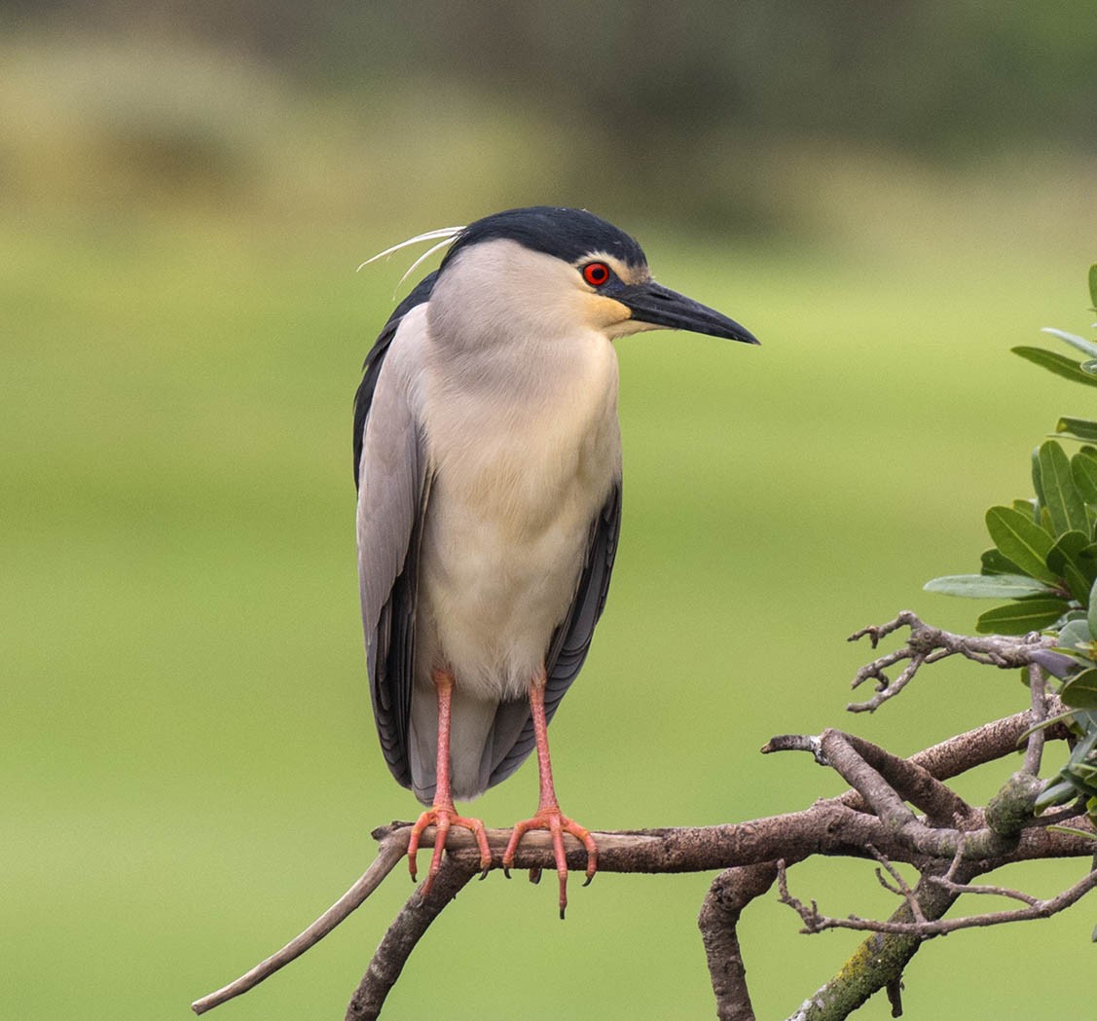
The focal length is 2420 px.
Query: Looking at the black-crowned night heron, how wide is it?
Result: about 0.13 m
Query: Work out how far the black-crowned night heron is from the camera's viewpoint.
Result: about 1.23 m
